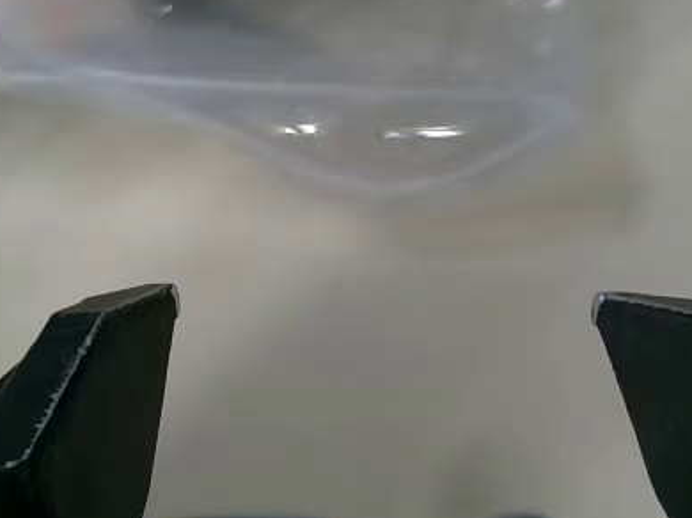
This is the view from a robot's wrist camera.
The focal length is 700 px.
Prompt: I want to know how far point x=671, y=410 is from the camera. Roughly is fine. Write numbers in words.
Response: Eighty-four millimetres

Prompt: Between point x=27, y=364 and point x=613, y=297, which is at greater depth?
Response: Point x=613, y=297

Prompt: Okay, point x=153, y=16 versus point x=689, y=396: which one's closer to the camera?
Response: Point x=689, y=396

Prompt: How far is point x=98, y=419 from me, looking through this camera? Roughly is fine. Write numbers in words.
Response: Sixty-nine millimetres

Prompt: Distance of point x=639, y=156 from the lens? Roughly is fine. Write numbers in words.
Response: Two hundred fifteen millimetres

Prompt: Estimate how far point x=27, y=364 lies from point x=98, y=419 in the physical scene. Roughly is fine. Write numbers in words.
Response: Nine millimetres

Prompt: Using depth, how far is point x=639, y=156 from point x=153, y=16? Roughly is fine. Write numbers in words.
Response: Two hundred eight millimetres

